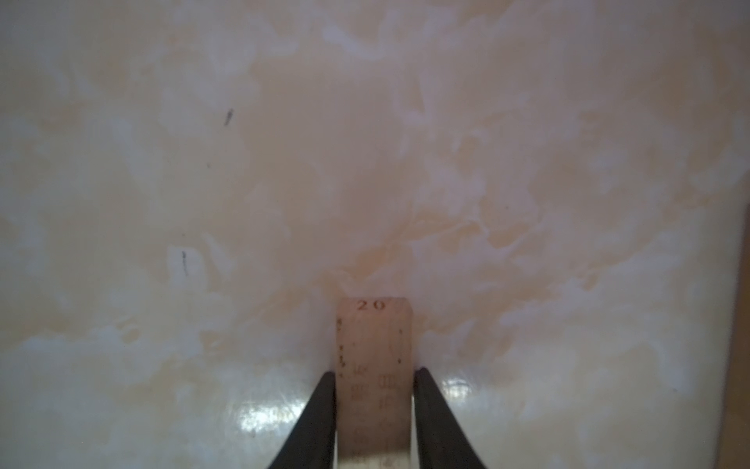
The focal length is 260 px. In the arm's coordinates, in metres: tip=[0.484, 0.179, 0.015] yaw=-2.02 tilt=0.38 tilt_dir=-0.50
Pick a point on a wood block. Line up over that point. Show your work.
Wood block: at (375, 333)
Spot straight below the gripper: (373, 385)
Offset right in the image ≈ 0.000 m
Offset up in the image ≈ 0.025 m
Image right, in the arm's axes = (cos(yaw), sin(yaw)) = (cos(-2.02), sin(-2.02)) = (-0.434, -0.901)
Image up, in the arm's axes = (-sin(yaw), cos(yaw)) = (0.901, -0.434)
Move = offset right × image right + offset up × image up = 0.000 × (-0.434, -0.901) + 0.025 × (0.901, -0.434) = (0.023, -0.011) m
New position = tip + move = (0.484, 0.179) + (0.023, -0.011) = (0.507, 0.168) m
Distance to move = √(0.023² + (-0.011)²) = 0.025 m
Lined up to begin with (within 0.02 m)? 0.025 ≥ 0.02, so no
